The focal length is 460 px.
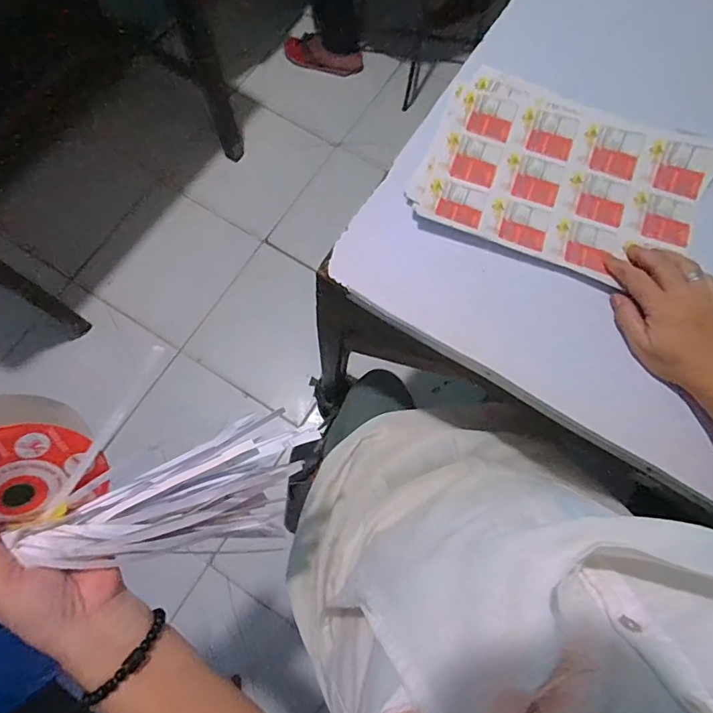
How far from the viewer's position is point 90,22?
1.153m

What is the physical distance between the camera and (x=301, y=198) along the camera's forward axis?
4.818 feet

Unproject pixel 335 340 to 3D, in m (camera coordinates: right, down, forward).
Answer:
(-0.034, -0.023, 0.683)

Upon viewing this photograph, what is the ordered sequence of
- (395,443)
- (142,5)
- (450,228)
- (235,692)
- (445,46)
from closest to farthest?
(235,692) → (450,228) → (395,443) → (142,5) → (445,46)

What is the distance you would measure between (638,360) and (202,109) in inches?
53.72

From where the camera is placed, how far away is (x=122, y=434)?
1177mm

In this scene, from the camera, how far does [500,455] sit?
58.1cm

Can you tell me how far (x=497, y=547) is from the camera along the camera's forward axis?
0.274 metres

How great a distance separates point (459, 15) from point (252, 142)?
28.56 inches

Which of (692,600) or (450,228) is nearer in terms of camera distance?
(692,600)

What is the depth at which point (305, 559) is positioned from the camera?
55.5 cm

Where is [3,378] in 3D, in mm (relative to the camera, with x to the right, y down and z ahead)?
(-1024, 64, 1268)

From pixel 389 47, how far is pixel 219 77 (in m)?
0.560

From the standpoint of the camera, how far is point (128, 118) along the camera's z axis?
1.294 meters

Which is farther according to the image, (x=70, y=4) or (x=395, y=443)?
(x=70, y=4)

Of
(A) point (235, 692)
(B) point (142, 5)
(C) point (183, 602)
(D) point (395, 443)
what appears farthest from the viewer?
(B) point (142, 5)

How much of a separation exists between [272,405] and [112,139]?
88.1 centimetres

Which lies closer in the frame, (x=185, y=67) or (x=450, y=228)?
(x=450, y=228)

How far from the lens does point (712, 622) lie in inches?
8.98

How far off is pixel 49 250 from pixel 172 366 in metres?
0.491

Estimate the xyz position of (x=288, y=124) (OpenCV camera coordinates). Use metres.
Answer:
(-0.216, -0.714, 1.442)

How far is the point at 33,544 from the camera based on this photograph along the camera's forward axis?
0.986 feet

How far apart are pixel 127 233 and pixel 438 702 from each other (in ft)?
4.932
